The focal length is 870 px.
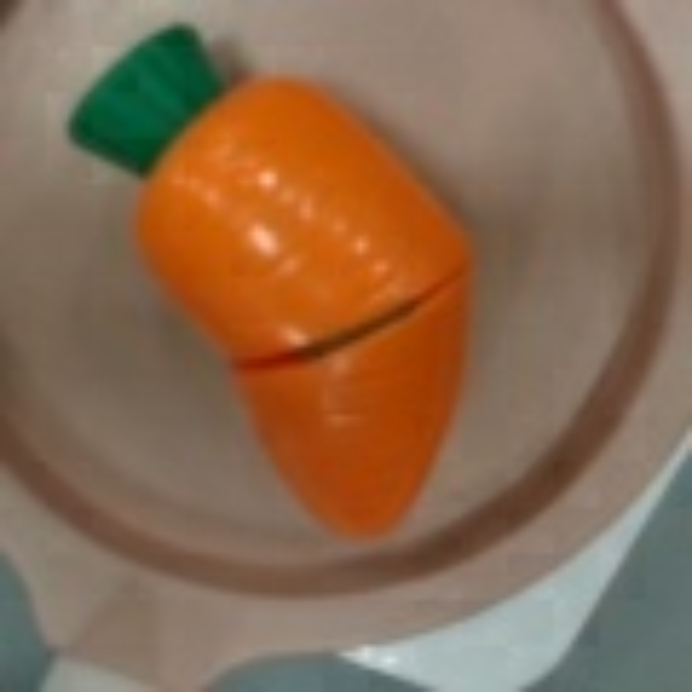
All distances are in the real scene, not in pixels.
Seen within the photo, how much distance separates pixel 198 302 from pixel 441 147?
45 mm

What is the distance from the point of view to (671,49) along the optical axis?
0.398 ft

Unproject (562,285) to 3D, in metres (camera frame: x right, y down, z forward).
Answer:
(0.030, -0.014, 0.139)

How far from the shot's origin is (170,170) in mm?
108

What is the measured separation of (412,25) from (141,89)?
4.1 centimetres

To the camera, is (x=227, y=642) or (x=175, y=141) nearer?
(x=175, y=141)

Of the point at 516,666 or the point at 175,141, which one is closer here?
the point at 175,141

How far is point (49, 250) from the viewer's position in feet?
0.449

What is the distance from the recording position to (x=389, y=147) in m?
0.131

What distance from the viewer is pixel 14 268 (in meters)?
0.138

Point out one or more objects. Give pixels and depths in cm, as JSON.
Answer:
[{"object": "orange toy carrot", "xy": [308, 296], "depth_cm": 11.0}, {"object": "shallow pink bowl", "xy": [608, 435], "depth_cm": 14.2}]

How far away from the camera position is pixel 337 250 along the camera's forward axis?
11.0 cm

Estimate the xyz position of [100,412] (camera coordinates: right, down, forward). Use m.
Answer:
(-0.046, 0.006, 0.146)

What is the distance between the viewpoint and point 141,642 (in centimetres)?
15.0

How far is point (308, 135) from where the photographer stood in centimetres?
10.9

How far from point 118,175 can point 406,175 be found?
4.6 cm

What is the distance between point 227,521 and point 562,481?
57 millimetres
